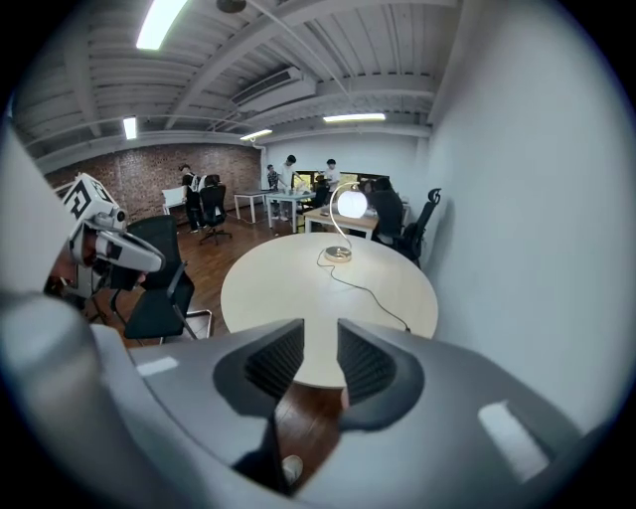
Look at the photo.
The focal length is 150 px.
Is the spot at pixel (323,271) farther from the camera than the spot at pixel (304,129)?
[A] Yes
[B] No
[B]

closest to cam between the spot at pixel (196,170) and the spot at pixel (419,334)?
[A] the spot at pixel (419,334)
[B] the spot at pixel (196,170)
[A]

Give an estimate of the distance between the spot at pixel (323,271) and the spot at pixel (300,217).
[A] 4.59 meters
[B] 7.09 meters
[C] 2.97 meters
[C]

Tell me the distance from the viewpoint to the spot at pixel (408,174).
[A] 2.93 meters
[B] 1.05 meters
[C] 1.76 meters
[A]

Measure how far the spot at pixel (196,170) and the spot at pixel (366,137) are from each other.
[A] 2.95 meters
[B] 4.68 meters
[B]

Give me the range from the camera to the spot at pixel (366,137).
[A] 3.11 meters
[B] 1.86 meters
[A]

